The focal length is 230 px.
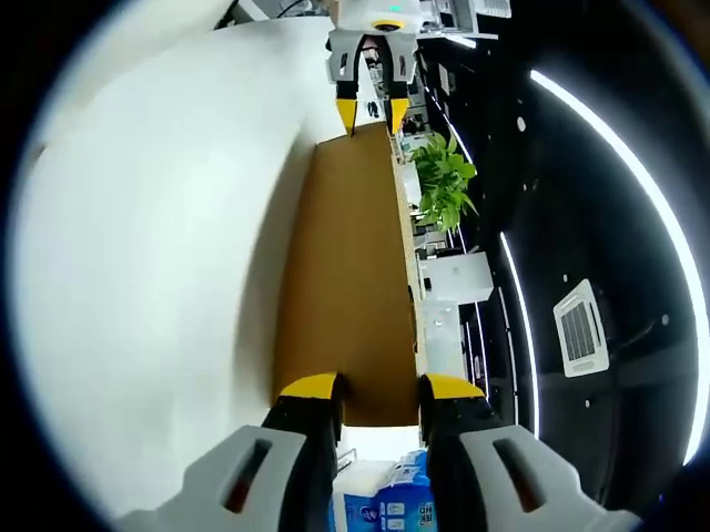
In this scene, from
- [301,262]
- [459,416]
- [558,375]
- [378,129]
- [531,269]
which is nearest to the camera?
[459,416]

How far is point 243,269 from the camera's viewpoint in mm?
139

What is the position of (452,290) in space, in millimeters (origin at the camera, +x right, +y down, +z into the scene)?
(1762, 462, 5052)

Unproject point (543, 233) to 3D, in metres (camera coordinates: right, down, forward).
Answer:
(2.319, -0.510, 2.563)

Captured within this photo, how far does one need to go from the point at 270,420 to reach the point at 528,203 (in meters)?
3.734

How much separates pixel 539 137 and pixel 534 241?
1.500m

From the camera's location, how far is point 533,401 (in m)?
2.748

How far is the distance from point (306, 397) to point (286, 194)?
18.1cm

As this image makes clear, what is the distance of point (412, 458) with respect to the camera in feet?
0.610

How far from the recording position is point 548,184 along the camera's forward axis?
2.199m

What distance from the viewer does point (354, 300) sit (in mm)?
136

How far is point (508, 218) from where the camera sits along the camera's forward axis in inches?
138.48

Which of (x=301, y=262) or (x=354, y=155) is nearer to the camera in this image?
(x=301, y=262)

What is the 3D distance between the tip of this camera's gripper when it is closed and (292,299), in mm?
82

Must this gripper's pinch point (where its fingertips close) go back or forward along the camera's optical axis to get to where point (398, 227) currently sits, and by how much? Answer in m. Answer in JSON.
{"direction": "forward", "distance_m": 0.023}

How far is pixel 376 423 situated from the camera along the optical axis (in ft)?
0.334

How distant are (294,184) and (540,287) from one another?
359.9 centimetres

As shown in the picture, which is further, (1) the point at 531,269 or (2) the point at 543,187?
(1) the point at 531,269

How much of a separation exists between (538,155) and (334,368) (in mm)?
3414

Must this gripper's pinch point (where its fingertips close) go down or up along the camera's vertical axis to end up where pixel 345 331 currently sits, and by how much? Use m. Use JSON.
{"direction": "up", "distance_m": 0.021}

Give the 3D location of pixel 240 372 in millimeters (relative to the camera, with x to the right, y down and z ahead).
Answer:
(-84, 64, 118)

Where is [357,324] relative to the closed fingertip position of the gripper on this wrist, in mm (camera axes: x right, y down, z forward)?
(-20, -25, 0)

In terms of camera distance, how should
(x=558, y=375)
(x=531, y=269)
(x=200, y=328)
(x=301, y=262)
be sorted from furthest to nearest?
1. (x=531, y=269)
2. (x=558, y=375)
3. (x=301, y=262)
4. (x=200, y=328)

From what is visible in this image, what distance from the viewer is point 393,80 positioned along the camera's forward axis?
0.195 m

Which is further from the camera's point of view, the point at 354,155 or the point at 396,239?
the point at 354,155

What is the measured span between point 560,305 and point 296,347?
2927 millimetres

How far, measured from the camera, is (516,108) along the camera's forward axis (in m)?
2.270
